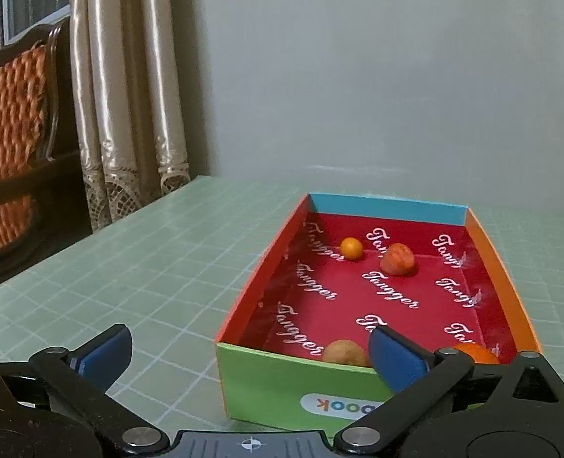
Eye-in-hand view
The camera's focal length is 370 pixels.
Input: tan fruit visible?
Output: Yes.
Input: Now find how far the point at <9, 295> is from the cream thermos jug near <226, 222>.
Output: I'd need a view that shows the cream thermos jug, and this one doesn't.
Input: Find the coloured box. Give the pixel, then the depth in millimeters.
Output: <272, 386>, 164 mm
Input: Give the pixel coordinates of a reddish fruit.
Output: <398, 259>
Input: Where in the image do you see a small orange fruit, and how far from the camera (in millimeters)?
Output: <350, 247>, 349 mm
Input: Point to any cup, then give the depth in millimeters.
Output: I'd need a view that shows the cup, and this one doesn't.
